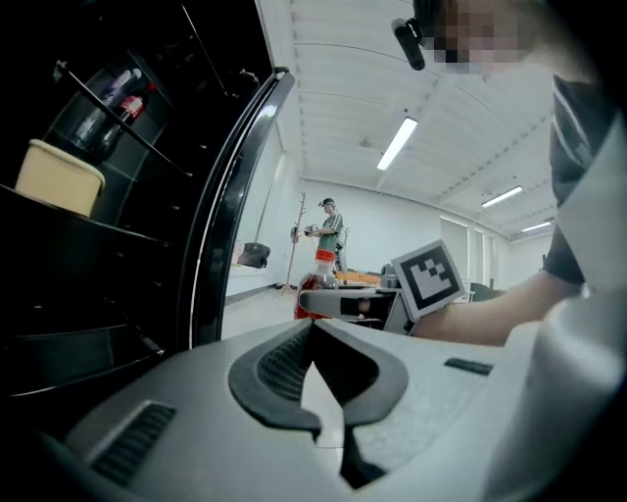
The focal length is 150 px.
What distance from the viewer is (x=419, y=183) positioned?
3089mm

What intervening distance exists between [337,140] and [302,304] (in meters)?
3.16

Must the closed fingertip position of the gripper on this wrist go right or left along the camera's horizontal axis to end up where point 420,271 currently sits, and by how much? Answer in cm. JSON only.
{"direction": "right", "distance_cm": 9.9}

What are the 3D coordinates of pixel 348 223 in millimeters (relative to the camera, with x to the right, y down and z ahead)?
(843, -590, 3450)

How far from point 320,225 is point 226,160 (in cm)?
322.2

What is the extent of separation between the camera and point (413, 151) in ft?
7.34

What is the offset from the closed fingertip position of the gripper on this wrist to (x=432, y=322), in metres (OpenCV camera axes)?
(0.114, 0.023, 0.007)

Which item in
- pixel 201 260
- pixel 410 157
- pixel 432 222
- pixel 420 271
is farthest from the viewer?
pixel 432 222

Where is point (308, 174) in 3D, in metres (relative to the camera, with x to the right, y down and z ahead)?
(-0.126, -1.881, 3.531)

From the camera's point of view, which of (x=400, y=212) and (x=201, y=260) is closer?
(x=201, y=260)

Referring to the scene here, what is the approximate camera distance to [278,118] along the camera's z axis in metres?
1.78

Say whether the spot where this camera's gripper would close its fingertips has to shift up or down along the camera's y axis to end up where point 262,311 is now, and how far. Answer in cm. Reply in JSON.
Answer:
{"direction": "down", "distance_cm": 56.7}

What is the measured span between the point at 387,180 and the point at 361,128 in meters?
1.69

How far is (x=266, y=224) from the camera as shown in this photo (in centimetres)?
235.0

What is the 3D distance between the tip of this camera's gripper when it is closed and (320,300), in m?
0.06

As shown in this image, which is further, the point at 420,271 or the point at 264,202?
the point at 264,202

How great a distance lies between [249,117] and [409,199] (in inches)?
173.44

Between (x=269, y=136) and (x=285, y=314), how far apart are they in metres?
2.38

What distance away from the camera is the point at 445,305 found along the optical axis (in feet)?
0.36

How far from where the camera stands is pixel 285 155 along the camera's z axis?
101.17 inches

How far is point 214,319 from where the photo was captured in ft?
0.69

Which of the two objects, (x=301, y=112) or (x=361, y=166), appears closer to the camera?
(x=301, y=112)

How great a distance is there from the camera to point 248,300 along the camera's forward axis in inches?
62.18

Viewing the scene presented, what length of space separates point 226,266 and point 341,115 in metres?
2.81

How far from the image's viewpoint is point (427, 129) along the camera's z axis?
1687mm

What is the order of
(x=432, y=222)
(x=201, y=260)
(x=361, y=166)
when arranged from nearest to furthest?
(x=201, y=260) → (x=361, y=166) → (x=432, y=222)

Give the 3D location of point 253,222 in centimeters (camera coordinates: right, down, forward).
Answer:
(-86.6, -37.1, 203.2)
